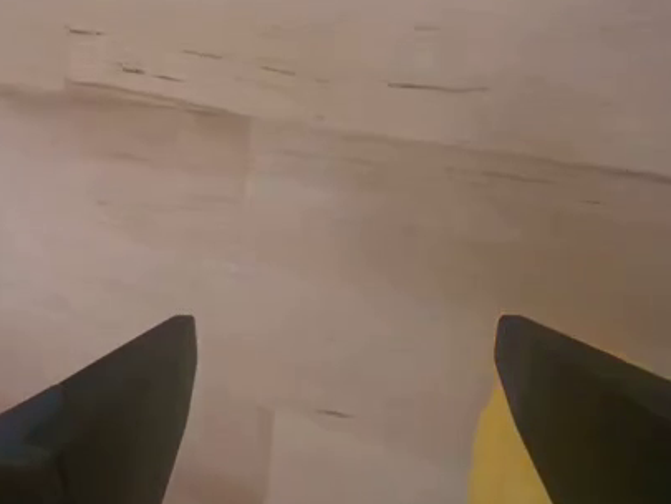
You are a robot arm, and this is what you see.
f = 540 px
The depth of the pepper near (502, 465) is 6.1 inches.
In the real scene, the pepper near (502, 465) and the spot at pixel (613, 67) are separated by 4.3 inches, point to point.
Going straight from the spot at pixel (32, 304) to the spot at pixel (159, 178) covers 3.2 inches.
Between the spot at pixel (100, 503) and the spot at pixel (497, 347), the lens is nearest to the spot at pixel (100, 503).
